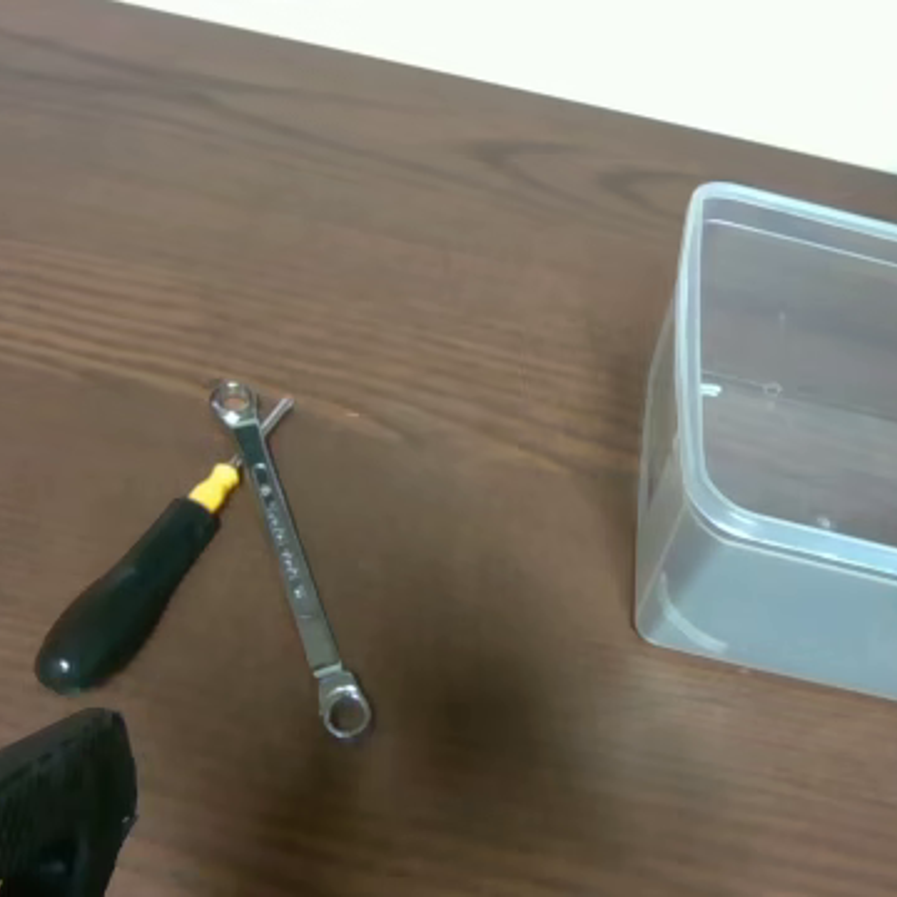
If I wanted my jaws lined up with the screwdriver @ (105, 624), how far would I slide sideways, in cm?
Should be 13.8 centimeters to the left.
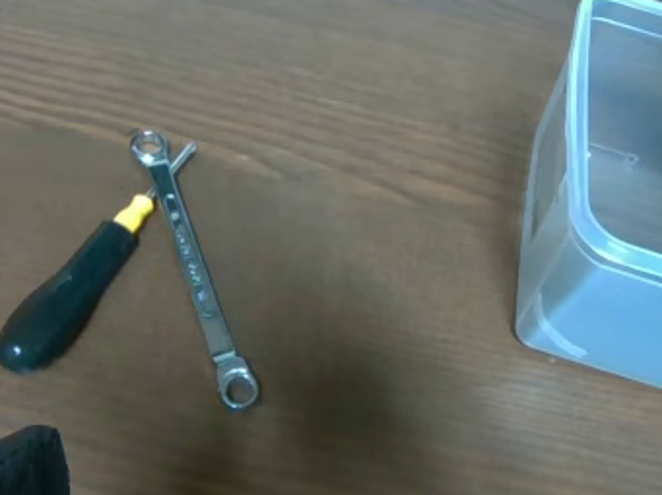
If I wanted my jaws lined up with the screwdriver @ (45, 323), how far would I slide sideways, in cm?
Should be 13.4 centimeters to the left.
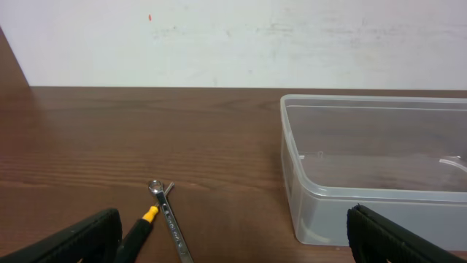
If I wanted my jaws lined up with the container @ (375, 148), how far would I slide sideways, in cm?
Should be 22.3 centimeters to the right.
